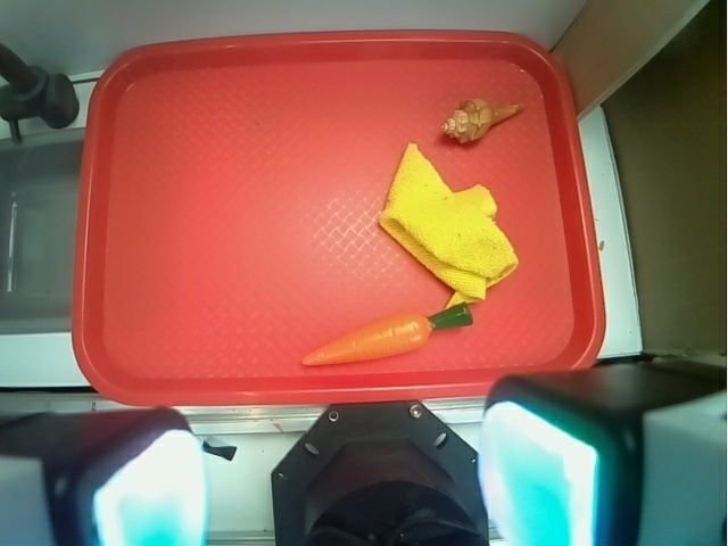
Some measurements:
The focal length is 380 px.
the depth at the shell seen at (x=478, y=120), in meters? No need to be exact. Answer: 0.29 meters
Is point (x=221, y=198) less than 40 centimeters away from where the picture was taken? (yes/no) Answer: yes
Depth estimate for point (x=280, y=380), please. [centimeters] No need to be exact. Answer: 29 centimeters
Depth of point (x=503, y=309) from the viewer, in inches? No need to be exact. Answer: 12 inches
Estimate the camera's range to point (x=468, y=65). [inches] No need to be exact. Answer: 13 inches
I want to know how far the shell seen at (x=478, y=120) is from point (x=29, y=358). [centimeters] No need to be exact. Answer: 42 centimeters
